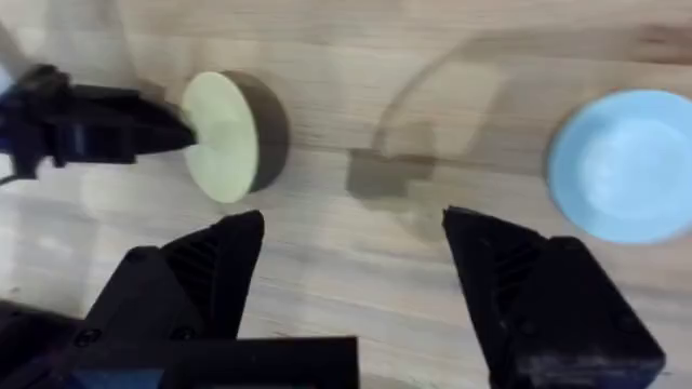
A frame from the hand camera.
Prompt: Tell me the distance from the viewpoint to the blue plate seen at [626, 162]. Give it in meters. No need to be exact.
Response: Maybe 0.30 m.

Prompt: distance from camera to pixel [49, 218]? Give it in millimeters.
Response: It's roughly 452 mm from the lens.

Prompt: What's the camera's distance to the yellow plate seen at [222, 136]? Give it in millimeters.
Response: The depth is 346 mm.

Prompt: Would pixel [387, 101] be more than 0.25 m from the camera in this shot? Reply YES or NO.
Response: YES

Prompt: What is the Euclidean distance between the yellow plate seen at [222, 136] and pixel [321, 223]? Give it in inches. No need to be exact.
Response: The distance is about 5 in.

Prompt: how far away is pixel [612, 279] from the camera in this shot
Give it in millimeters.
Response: The camera is 323 mm from pixel [612, 279].

